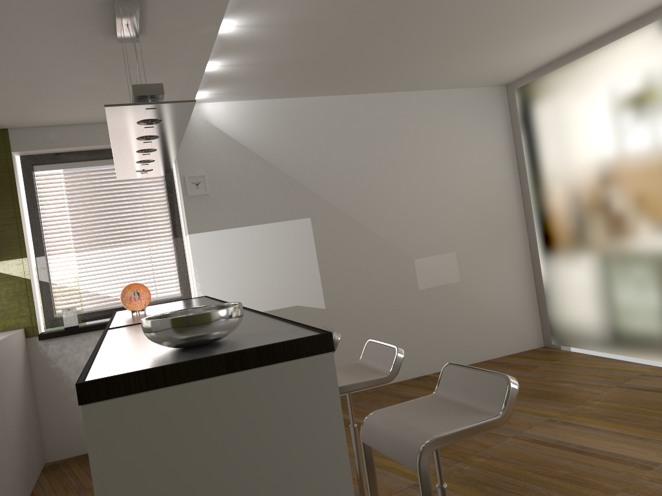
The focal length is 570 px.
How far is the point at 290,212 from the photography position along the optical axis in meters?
5.16

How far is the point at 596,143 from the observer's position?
4932 mm

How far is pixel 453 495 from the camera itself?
2969mm

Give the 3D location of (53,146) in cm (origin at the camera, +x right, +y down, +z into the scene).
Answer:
(-225, -82, 465)

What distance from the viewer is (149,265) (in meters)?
5.04

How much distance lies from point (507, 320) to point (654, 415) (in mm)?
2250

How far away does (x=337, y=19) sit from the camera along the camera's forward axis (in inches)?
139

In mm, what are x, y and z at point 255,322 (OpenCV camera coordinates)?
(-284, 279, 2145)

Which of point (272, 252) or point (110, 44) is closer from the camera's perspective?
point (110, 44)

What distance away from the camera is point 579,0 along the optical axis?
3.84 metres

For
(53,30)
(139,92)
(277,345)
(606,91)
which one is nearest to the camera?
(277,345)

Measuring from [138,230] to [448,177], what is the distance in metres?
2.99

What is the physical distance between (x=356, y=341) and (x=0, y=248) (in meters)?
3.06

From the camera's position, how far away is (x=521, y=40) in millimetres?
4518

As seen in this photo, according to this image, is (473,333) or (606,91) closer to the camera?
(606,91)

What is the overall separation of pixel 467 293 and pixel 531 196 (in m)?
1.19

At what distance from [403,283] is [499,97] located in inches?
87.3

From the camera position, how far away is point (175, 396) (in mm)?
1456

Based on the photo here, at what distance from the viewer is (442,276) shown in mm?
5634

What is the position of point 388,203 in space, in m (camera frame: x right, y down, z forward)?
(0.55, -0.42, 5.48)

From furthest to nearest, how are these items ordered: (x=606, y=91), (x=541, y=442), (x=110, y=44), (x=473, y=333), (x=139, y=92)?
1. (x=473, y=333)
2. (x=606, y=91)
3. (x=541, y=442)
4. (x=110, y=44)
5. (x=139, y=92)

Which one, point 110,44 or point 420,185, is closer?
point 110,44

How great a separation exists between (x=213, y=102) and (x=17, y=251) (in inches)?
78.5
